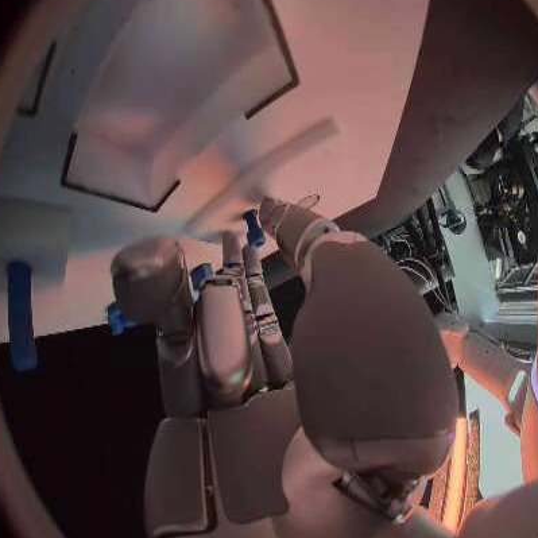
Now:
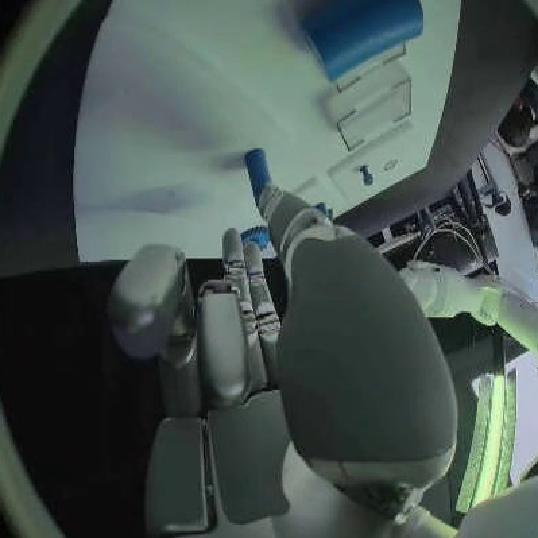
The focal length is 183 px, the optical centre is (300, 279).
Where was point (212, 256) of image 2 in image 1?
[93, 325]
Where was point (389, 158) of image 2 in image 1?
[301, 193]
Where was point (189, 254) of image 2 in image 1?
[62, 328]
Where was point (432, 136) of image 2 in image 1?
[384, 154]
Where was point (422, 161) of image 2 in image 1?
[372, 192]
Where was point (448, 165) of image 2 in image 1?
[407, 192]
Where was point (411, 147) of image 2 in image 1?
[347, 172]
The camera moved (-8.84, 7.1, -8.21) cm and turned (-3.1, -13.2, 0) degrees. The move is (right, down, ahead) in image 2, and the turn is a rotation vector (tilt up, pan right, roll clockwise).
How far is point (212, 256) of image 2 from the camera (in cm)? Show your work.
Same point in image 1: (93, 325)
Lens distortion: too large to triangulate
Depth by eye ≈ 29.1 cm
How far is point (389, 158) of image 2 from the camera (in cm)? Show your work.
Same point in image 1: (301, 193)
Lens distortion: too large to triangulate
Depth by eye ≈ 20.9 cm
